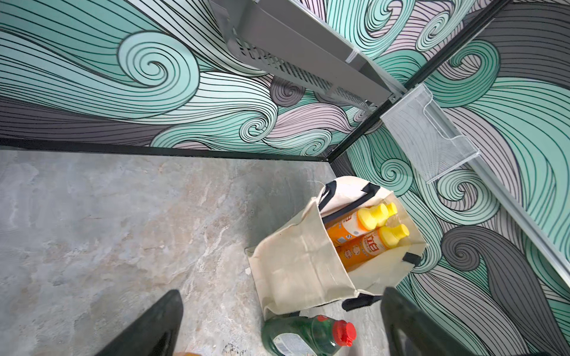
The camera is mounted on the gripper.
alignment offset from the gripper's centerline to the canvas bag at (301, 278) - Right by 3.6 cm, down by 20.9 cm.
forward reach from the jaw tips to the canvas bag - 17.6 cm.
